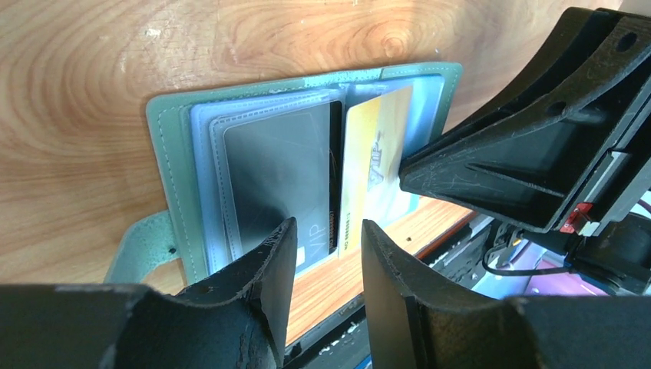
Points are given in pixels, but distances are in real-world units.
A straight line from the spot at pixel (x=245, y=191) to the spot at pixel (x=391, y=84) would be 8 centimetres long.
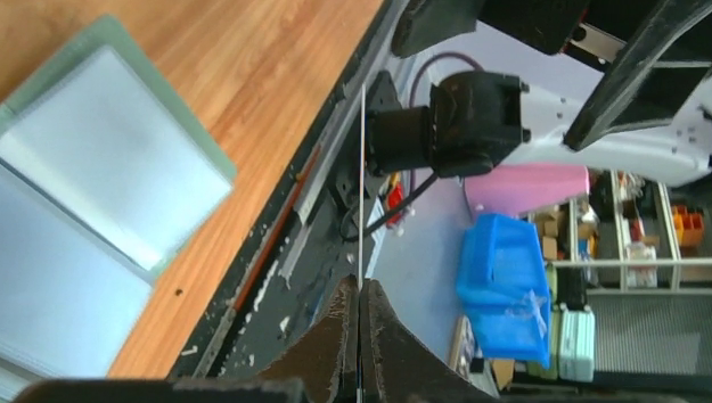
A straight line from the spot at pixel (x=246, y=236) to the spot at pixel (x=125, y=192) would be 11 centimetres long.
